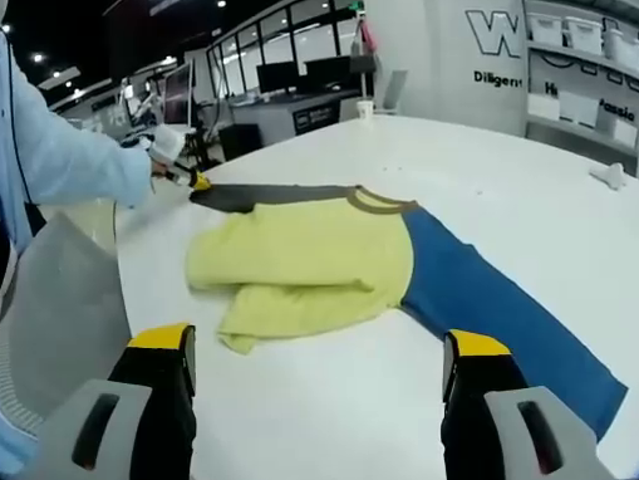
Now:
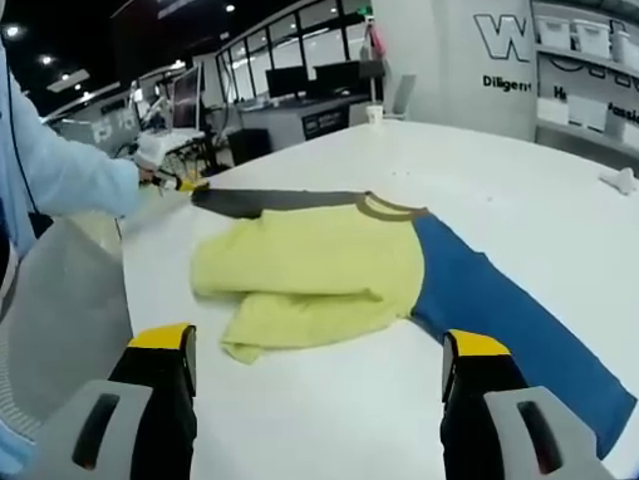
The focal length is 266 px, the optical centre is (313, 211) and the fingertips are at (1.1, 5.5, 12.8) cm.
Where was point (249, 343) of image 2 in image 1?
[244, 333]
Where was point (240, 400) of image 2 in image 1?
[237, 389]
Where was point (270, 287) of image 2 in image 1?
[264, 278]
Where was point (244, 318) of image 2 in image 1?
[239, 309]
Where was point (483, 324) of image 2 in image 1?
[473, 316]
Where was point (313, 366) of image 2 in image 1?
[307, 356]
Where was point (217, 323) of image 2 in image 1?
[213, 315]
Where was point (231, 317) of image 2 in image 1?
[226, 308]
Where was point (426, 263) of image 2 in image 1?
[415, 255]
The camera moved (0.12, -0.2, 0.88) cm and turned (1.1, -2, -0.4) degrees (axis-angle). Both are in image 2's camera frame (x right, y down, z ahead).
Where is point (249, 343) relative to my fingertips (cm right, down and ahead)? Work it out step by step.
In image 1: (244, 333)
Lens distortion: too large to triangulate
Depth by eye ~ 24.5 cm
Right of the camera ~ -6.7 cm
Down from the camera ~ 13.6 cm
Offset = (right, down, depth) - fingertips = (-6.7, 13.6, 24.5) - (1.1, 5.5, 12.8) = (-7.8, 8.1, 11.7) cm
Would closing now pinch that exact spot? no
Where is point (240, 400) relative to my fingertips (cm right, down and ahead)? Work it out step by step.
In image 1: (237, 389)
Lens distortion: too large to triangulate
Depth by eye ~ 19.2 cm
Right of the camera ~ -6.7 cm
Down from the camera ~ 17.3 cm
Offset = (right, down, depth) - fingertips = (-6.7, 17.3, 19.2) - (1.1, 5.5, 12.8) = (-7.8, 11.8, 6.4) cm
Would closing now pinch that exact spot? no
